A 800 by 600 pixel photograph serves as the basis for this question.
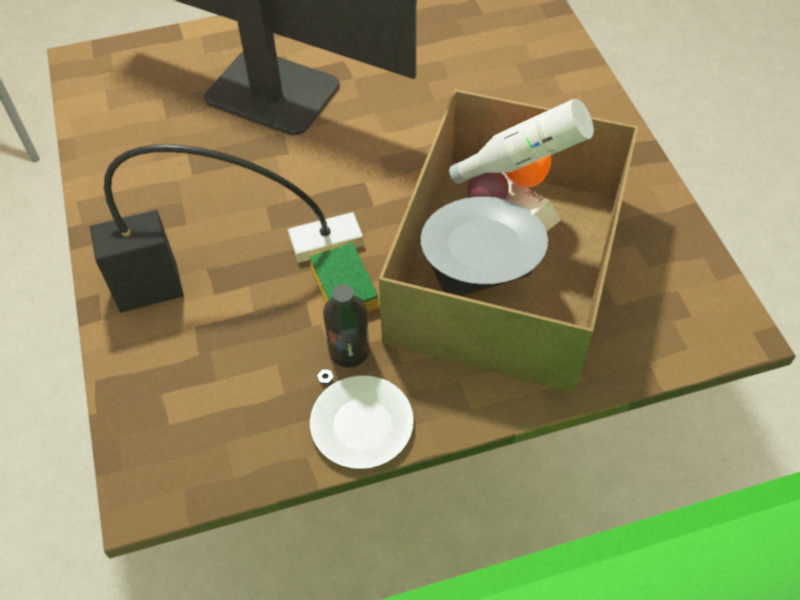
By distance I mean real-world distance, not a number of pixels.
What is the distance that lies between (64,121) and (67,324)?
0.868 m

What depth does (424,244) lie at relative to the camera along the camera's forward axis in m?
1.325

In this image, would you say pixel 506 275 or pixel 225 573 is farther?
pixel 225 573

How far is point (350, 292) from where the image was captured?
125.2 cm

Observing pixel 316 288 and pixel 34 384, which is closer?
pixel 316 288

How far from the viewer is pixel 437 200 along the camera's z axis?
60.67 inches

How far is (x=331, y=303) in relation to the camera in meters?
1.271

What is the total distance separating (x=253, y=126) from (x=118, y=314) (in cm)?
45.3

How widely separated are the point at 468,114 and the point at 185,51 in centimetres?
63.8

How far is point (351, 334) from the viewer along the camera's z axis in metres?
1.285

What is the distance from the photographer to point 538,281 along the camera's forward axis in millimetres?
1444

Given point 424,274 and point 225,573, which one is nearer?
point 424,274

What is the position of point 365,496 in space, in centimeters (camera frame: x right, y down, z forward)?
(-8.1, 46.3, 210.8)

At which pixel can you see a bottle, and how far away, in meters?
(529,141), 1.300 meters

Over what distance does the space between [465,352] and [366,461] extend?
0.220 meters

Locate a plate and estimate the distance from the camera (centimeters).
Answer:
(484,240), 133.9 centimeters

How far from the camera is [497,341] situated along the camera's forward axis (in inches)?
50.41

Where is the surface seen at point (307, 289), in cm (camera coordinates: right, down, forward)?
(-14.9, -1.7, 144.3)

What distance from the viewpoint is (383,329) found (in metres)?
1.348
